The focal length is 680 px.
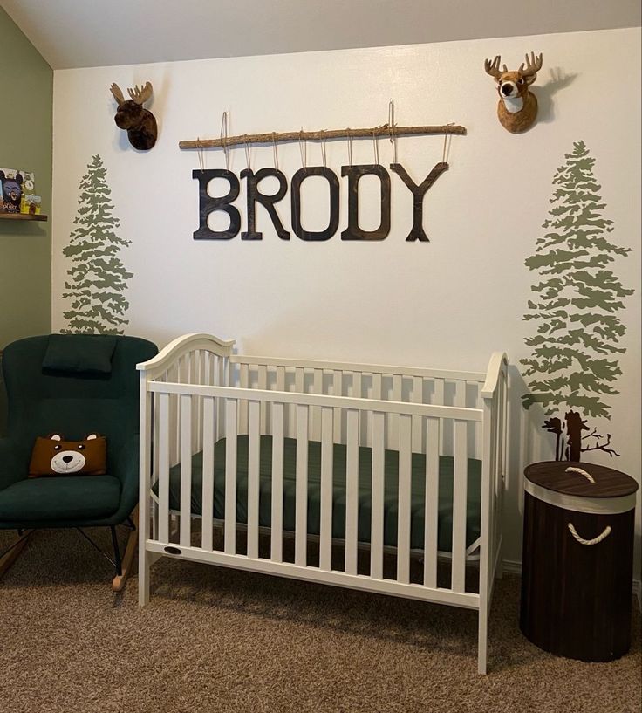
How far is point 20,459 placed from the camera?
2.78 meters

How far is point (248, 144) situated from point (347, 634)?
207 centimetres

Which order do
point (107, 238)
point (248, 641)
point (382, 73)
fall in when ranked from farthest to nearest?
point (107, 238) > point (382, 73) > point (248, 641)

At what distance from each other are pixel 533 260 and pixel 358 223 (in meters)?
0.74

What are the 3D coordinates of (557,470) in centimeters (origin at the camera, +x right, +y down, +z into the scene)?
(82, 39, 233)

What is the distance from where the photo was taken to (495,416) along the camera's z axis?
7.06ft

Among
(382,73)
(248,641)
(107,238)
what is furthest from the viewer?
(107,238)

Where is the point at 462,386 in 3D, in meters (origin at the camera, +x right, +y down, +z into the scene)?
(0.57, 0.12, 2.70)

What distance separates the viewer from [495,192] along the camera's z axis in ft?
8.80

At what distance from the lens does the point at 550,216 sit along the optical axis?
262 cm

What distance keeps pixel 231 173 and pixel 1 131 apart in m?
1.05

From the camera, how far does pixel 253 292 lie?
3080 mm

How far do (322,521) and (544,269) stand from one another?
51.6 inches

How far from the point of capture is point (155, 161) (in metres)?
3.20

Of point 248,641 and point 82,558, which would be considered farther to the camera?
point 82,558

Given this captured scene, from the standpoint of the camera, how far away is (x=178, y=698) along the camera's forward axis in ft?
6.23

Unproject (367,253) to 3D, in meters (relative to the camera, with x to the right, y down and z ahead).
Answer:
(0.20, -0.44, 2.88)

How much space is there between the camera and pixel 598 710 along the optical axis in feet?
6.15

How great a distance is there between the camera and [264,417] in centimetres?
306

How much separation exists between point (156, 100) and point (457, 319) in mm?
1733

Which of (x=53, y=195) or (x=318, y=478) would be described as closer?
(x=318, y=478)

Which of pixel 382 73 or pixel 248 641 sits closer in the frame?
pixel 248 641

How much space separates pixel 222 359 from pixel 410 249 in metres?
0.95
